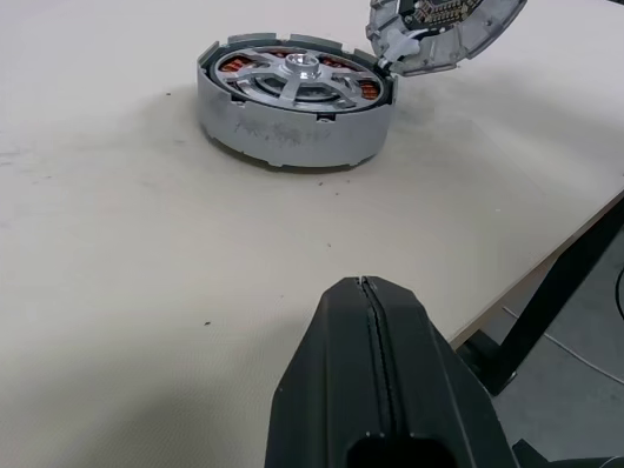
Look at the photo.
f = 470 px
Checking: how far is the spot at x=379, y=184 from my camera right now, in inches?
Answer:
7.7 inches.
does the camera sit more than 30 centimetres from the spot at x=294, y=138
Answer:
Nope.
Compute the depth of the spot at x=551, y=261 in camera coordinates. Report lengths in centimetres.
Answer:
18.2 centimetres.
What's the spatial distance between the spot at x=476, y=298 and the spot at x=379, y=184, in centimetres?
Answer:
6.6 centimetres.
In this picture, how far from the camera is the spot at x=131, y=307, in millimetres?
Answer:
131 millimetres.
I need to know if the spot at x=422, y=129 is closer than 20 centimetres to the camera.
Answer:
Nope.
